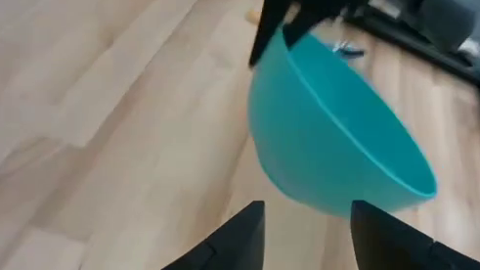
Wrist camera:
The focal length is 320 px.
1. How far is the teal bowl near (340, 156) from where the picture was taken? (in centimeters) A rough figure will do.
16 centimeters
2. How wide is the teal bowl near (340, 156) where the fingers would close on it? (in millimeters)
117 millimeters
